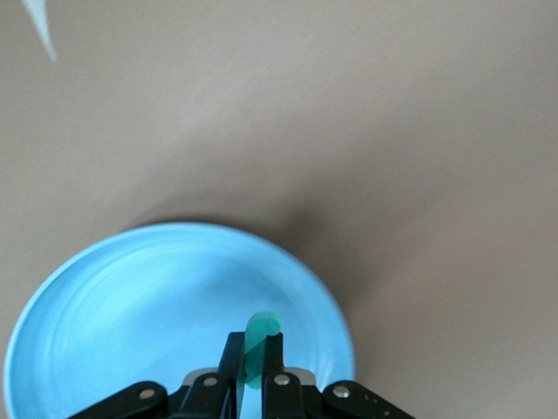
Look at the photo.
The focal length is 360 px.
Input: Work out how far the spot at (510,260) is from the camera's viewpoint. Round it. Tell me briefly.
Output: 9in from the camera.
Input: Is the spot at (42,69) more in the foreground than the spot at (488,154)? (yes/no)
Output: yes
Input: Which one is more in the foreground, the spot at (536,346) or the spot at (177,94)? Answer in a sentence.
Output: Pretty sure it's the spot at (177,94).
